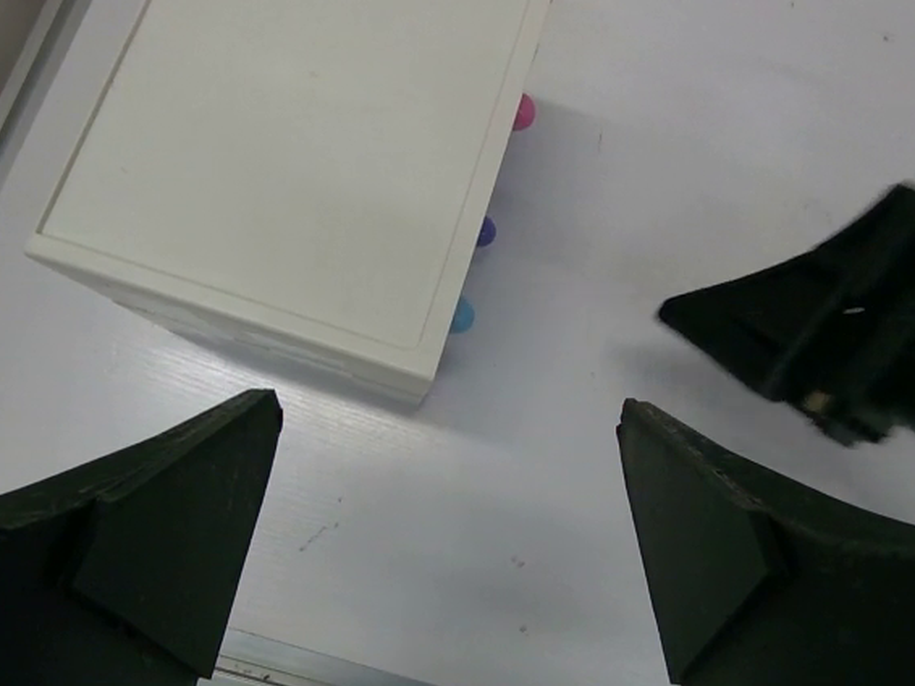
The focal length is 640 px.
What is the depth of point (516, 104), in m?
0.28
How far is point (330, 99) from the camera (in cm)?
27.1
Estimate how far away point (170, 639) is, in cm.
9.9
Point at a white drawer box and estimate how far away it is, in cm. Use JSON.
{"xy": [282, 172], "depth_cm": 26.2}
